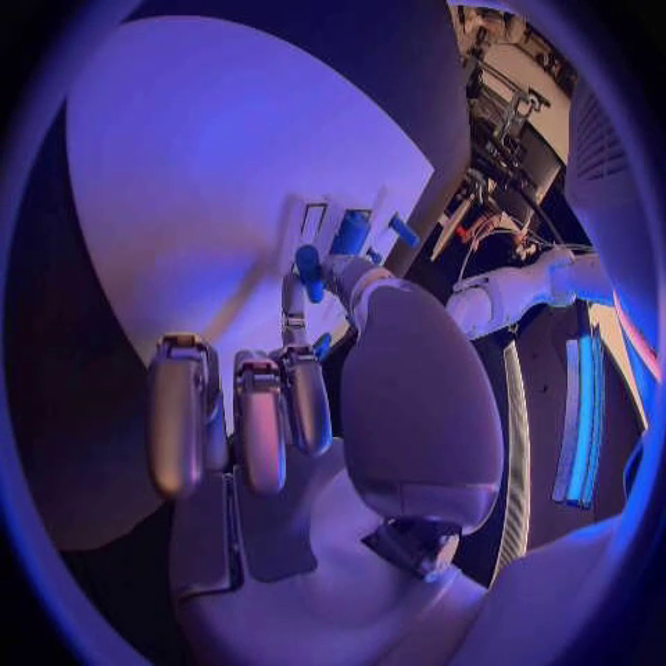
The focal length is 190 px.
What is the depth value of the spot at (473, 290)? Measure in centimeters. 33.6 centimeters.
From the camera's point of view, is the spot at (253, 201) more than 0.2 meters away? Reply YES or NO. NO
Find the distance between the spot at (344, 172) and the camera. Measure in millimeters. Maybe 122 millimeters.
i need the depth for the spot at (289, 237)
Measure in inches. I'd say 5.0 inches.
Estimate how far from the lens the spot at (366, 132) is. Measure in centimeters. 10.7 centimeters, roughly.
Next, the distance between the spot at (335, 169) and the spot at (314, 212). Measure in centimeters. The distance is about 3.3 centimeters.
